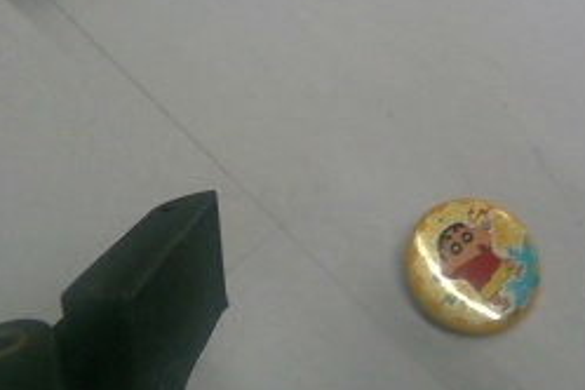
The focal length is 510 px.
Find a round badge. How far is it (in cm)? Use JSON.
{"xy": [471, 261], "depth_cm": 16.4}
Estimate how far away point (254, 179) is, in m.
0.186
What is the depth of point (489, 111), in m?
0.201
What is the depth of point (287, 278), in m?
0.170
